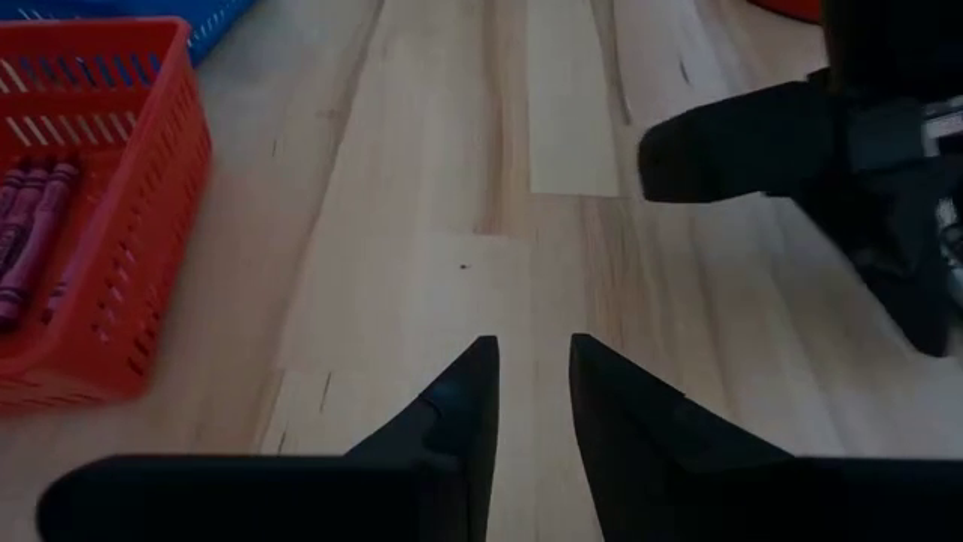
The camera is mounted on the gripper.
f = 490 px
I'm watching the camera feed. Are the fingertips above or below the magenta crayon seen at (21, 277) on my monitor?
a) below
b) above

a)

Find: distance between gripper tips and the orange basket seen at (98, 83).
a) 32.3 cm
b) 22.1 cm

b)

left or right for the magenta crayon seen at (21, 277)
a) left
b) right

a)

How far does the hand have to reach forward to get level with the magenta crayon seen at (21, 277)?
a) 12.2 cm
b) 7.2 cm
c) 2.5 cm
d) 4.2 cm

b)

